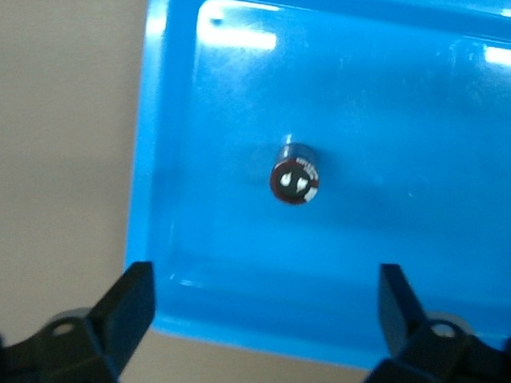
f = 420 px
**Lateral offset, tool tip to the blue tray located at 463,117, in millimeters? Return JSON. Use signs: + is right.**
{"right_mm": 130}

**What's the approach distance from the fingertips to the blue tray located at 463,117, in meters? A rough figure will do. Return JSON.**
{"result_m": 0.13}

